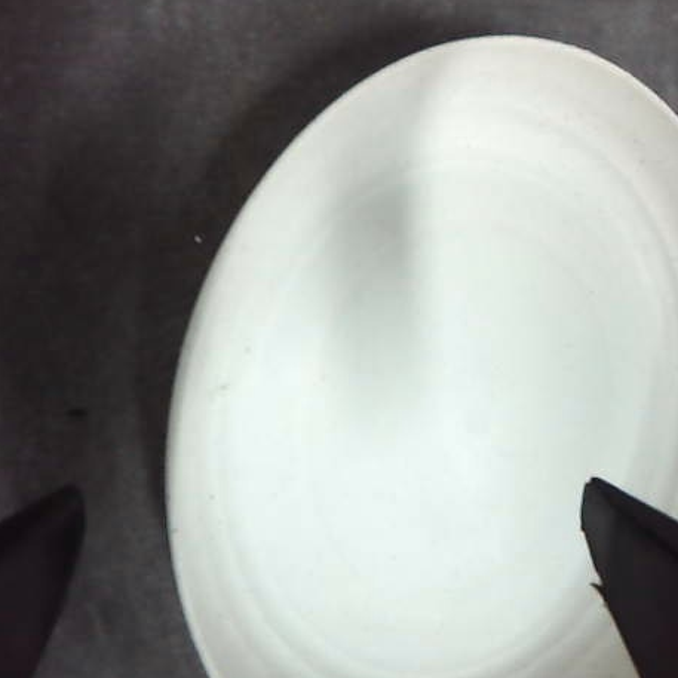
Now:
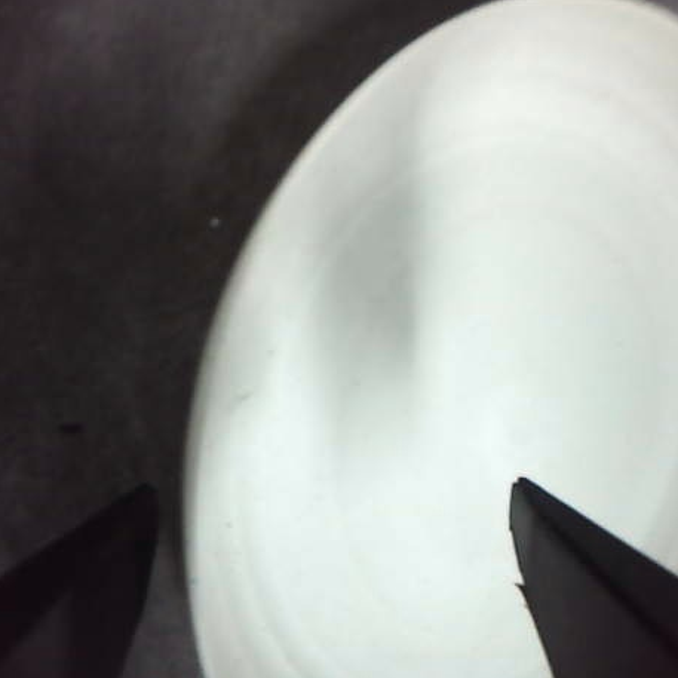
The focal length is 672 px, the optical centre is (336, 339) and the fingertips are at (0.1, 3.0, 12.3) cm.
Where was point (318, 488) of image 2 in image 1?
[292, 469]
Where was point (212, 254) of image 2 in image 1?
[196, 266]
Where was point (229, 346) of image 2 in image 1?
[210, 342]
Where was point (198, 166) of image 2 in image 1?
[183, 193]
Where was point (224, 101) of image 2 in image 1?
[206, 138]
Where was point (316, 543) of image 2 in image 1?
[290, 518]
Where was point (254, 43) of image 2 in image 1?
[231, 90]
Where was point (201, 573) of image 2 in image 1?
[186, 540]
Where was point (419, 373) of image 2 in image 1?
[387, 368]
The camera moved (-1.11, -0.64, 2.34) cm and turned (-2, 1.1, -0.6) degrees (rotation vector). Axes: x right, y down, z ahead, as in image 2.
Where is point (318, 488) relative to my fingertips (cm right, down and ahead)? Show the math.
Match in image 1: (292, 469)
Lens distortion: small
With the camera's turn undone = (292, 469) rotated by (2, -1.1, 0.6) degrees = (278, 444)
Disparity in y = 444 - 488 = -44 px
Pixels from centre = 444 - 339 = 105 px
Depth = (focal length * move down - pixels from centre * move ahead) / disparity = (672 * (-0.64) - 105 * 2.34) / (-44) = (-430.08 - 245.7) / (-44) = -675.78 / (-44) = 15.4 cm
Right of the camera = (x - centre x) * depth / focal length = (318 - 336) * 15.4 / 672 = -0.4 cm
Down from the camera = (y - centre y) * depth / focal length = (488 - 339) * 15.4 / 672 = 3.4 cm
Offset = (right, down, depth) - fingertips = (-0.4, 3.4, 15.4) - (0.1, 3.0, 12.3) = (-0.5, 0.4, 3.1) cm
Would the fingertips close on that exact spot? no
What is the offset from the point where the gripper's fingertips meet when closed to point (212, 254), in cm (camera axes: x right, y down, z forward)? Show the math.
Match in image 1: (196, 266)
Lens distortion: small
With the camera's turn undone = (196, 266) rotated by (2, -1.1, 0.6) degrees = (183, 240)
Disparity in x = 183 - 212 = -29 px
Pixels from centre = 183 - 336 = -153 px
Depth = (focal length * move right - pixels from centre * move ahead) / disparity = (672 * (-1.11) - (-153) * 2.34) / (-29) = (-745.92 - (-358.02)) / (-29) = -387.9 / (-29) = 13.4 cm
Right of the camera = (x - centre x) * depth / focal length = (212 - 336) * 13.4 / 672 = -2.5 cm
Down from the camera = (y - centre y) * depth / focal length = (254 - 339) * 13.4 / 672 = -1.7 cm
Offset = (right, down, depth) - fingertips = (-2.5, -1.7, 13.4) - (0.1, 3.0, 12.3) = (-2.6, -4.7, 1.1) cm
Would the fingertips close on that exact spot? no
